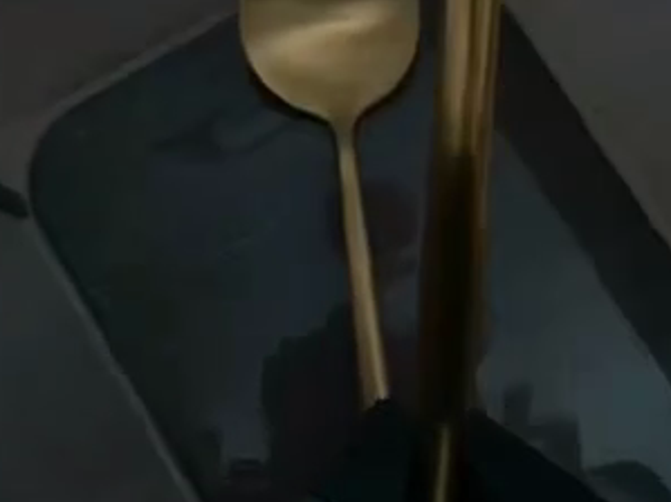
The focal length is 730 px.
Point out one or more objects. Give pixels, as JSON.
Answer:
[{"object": "gold spoon", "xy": [456, 243]}]

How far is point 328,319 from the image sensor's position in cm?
16.1

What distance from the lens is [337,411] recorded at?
15.8cm

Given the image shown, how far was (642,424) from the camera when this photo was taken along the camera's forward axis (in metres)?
0.16

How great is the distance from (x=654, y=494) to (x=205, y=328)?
107 mm

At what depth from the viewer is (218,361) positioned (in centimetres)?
15.9

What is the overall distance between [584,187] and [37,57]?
0.425 ft

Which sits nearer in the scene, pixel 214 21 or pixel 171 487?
pixel 171 487

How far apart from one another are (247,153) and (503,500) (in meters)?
0.11

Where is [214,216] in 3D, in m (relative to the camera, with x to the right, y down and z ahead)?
(-0.027, -0.007, 0.165)

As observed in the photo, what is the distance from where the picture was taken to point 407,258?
16.3 centimetres

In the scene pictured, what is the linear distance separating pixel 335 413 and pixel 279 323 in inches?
0.92

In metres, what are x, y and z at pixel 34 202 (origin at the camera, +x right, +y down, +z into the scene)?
(-0.067, -0.010, 0.166)

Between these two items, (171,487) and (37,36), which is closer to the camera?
(171,487)

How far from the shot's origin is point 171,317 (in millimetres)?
161

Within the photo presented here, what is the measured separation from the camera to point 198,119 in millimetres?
169

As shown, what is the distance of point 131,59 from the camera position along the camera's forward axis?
0.17m
